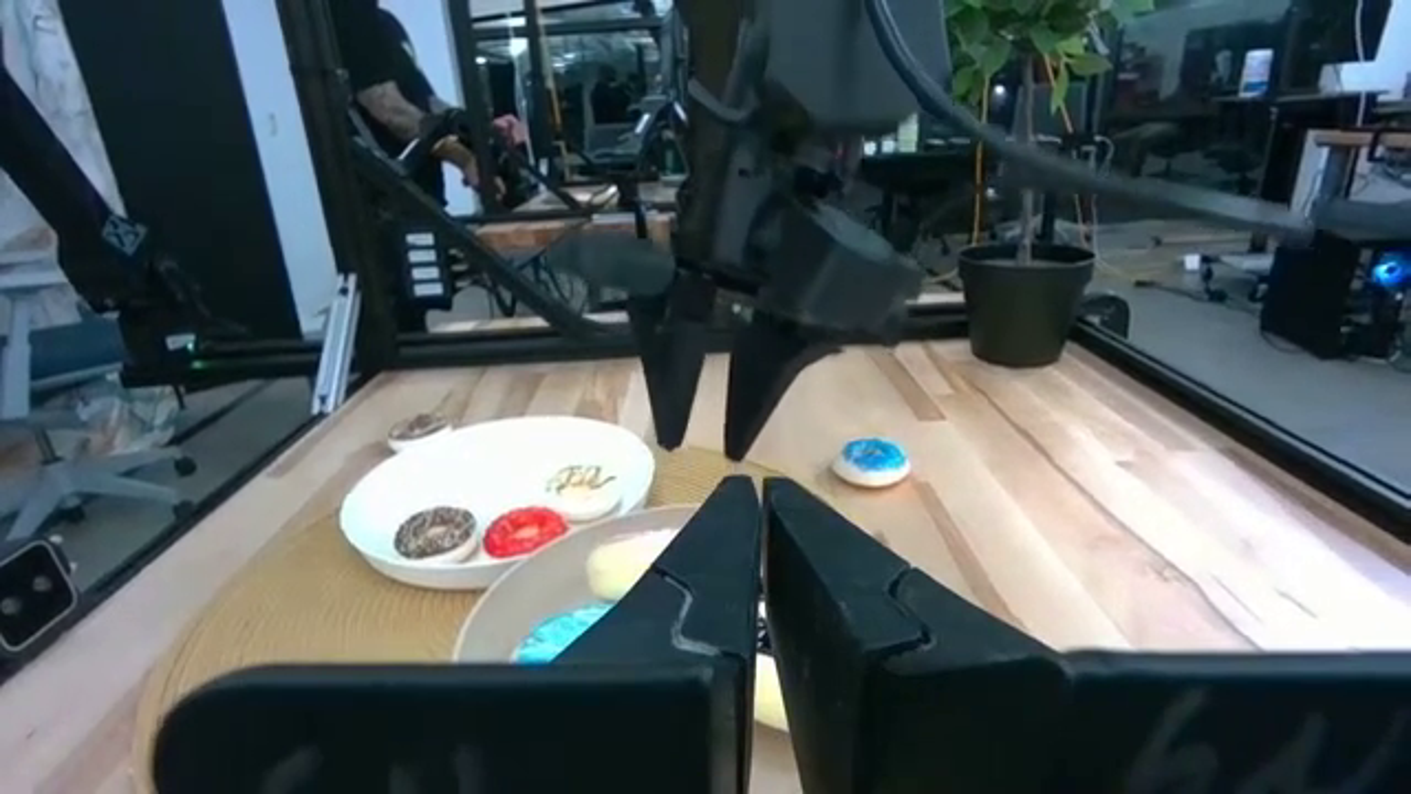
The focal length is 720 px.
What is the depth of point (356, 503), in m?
0.43
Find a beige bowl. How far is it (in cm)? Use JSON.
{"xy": [541, 587], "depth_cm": 35.1}
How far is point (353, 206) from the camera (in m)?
0.70
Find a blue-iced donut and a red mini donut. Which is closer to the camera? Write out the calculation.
Blue-iced donut: pixel (874, 466), depth ≈ 47.5 cm
Red mini donut: pixel (525, 528), depth ≈ 40.9 cm
Comparison: 40.9 < 47.5
Answer: red mini donut
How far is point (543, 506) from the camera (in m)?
0.43
